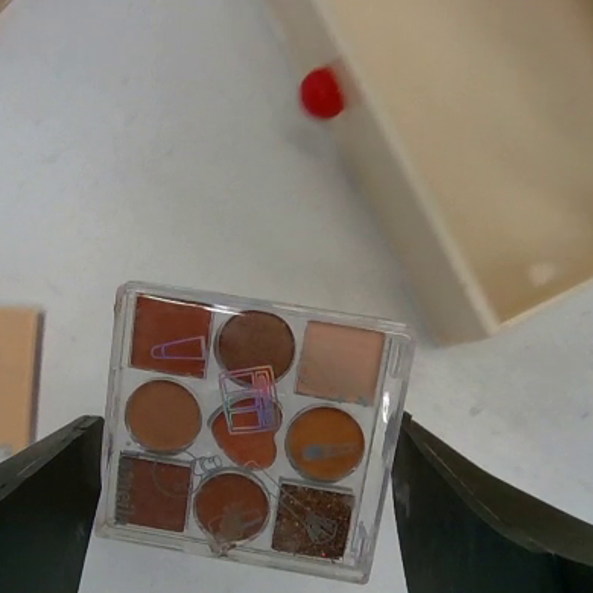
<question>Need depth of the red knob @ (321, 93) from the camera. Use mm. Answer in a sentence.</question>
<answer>The red knob @ (321, 93) lies at roughly 242 mm from the camera.</answer>
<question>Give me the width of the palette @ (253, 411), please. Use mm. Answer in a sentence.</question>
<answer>The palette @ (253, 411) measures 61 mm across.</answer>
